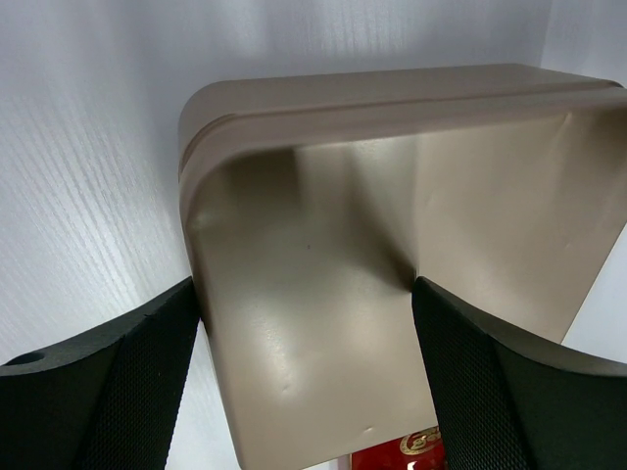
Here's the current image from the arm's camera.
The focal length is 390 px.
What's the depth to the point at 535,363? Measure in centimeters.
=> Approximately 6.9 cm
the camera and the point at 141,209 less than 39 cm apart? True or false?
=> True
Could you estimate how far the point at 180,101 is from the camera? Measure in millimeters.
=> Approximately 149 mm
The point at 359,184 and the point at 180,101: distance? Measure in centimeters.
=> Approximately 8.4 cm
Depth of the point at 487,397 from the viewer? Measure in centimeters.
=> Approximately 8.7 cm
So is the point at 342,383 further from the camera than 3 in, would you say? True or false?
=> True
